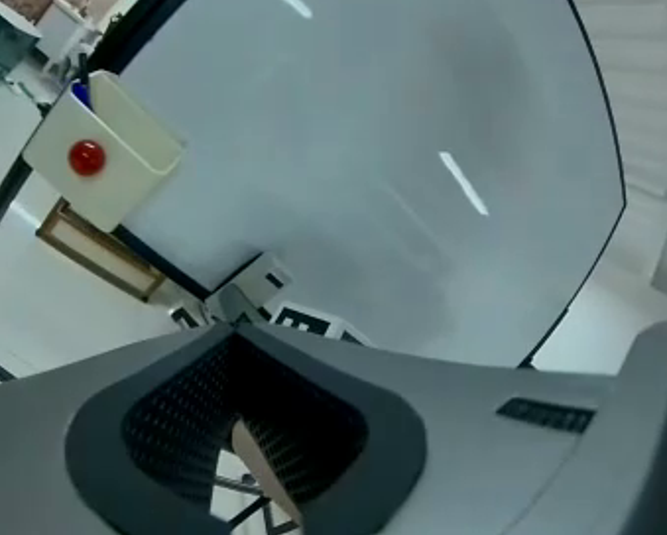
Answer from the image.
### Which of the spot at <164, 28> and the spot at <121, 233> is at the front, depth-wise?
The spot at <164, 28>.

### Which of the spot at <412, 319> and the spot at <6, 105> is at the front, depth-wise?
The spot at <412, 319>.

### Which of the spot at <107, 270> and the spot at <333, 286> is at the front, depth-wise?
The spot at <333, 286>.

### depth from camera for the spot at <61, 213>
118.6 cm.

